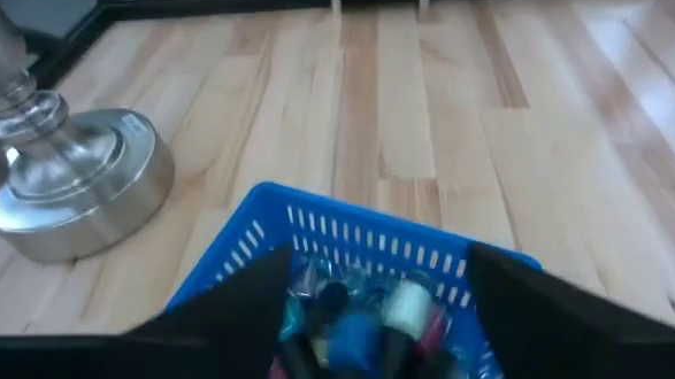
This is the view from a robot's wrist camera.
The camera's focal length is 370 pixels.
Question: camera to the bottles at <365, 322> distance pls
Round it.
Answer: 18 centimeters.

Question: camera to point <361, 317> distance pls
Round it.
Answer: 18 centimeters.

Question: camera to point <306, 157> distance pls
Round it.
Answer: 31 centimeters.

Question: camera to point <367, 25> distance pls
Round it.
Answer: 44 centimeters.

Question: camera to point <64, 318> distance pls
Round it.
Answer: 24 centimeters.

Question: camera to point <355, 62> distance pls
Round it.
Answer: 39 centimeters.

